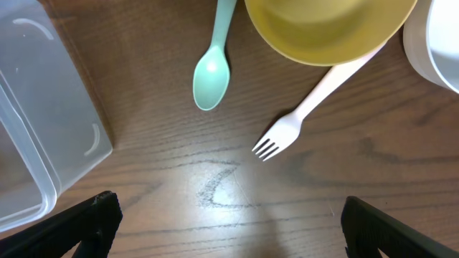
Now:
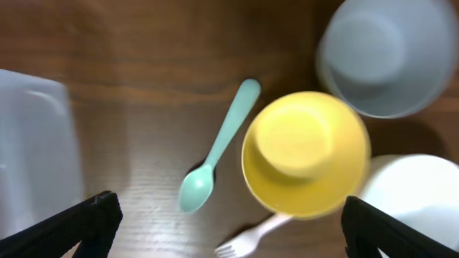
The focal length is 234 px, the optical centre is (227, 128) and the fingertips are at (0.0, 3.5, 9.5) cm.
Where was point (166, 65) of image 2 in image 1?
out of view
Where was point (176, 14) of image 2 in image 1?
out of view
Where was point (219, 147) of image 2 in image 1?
[222, 23]
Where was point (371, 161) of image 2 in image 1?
out of view
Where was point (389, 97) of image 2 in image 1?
out of view
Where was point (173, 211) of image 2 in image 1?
[194, 117]
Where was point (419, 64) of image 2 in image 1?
out of view
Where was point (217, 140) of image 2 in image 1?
[218, 15]
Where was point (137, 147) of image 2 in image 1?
[136, 51]
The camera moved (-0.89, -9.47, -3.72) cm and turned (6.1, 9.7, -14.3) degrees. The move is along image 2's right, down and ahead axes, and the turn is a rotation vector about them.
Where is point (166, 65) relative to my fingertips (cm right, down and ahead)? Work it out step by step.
Same point in image 1: out of view, so can't triangulate
Estimated depth ≈ 24.0 cm
Right of the camera = (x - centre x) · depth / focal length = (166 - 227) · 24.0 / 234 = -6.3 cm
Down from the camera = (y - centre y) · depth / focal length = (65 - 128) · 24.0 / 234 = -6.5 cm
From the fingertips = (right, down, depth) - fingertips = (-6.3, -6.5, 24.0) - (0.0, 3.5, 9.5) = (-6.3, -10.0, 14.5) cm
Between the fingers? no
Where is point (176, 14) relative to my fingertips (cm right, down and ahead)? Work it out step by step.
Same point in image 1: out of view, so can't triangulate
Estimated depth ≈ 23.4 cm
Right of the camera = (x - centre x) · depth / focal length = (176 - 227) · 23.4 / 234 = -5.1 cm
Down from the camera = (y - centre y) · depth / focal length = (14 - 128) · 23.4 / 234 = -11.4 cm
From the fingertips = (right, down, depth) - fingertips = (-5.1, -11.4, 23.4) - (0.0, 3.5, 9.5) = (-5.1, -14.9, 13.9) cm
Between the fingers? no
